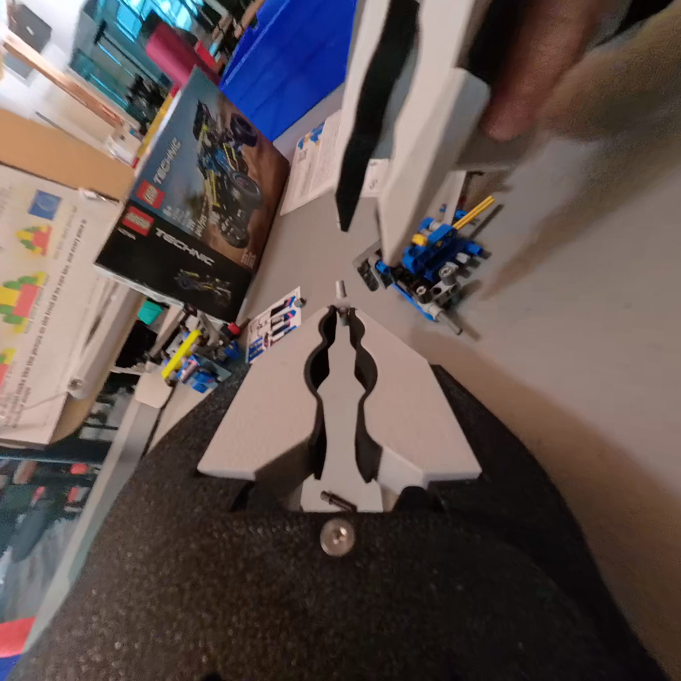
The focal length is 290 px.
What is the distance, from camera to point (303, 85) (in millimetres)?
418

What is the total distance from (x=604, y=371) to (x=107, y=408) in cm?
368.6

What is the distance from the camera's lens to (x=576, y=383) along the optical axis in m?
0.119

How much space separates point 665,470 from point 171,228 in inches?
14.79

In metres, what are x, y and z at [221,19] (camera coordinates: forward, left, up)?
(3.442, 1.429, 3.865)

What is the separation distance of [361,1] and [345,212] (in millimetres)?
89

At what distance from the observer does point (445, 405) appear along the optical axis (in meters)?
0.082

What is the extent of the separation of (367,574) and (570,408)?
4.54 inches

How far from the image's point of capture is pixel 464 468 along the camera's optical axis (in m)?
0.065

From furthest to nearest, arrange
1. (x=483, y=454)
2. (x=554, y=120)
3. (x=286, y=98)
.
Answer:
(x=286, y=98) > (x=554, y=120) > (x=483, y=454)

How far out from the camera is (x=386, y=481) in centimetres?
7.1

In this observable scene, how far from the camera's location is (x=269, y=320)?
300 mm

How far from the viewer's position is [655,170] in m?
0.127

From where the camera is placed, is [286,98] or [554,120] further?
[286,98]

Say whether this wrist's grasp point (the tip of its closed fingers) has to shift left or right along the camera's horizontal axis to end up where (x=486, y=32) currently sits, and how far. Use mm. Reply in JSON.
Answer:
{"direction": "right", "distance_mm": 40}

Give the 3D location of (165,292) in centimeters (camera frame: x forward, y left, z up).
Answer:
(28.9, 17.7, 4.9)

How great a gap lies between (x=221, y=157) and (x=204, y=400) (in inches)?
14.03

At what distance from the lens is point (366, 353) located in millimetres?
102

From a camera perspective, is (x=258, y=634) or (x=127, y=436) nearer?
(x=258, y=634)

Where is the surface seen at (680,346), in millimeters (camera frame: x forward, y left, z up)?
(103, -123, -2)

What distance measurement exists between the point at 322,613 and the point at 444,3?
0.150 meters

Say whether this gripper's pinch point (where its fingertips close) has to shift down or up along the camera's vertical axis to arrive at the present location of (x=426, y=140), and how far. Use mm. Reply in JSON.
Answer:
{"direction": "up", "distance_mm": 52}

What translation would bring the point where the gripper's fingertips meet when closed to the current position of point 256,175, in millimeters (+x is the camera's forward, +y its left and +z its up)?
(216, 109, 198)

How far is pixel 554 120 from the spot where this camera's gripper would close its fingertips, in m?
0.173

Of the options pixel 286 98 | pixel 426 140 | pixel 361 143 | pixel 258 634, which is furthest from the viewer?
pixel 286 98

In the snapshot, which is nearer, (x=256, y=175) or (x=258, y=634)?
(x=258, y=634)

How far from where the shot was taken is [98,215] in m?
0.343
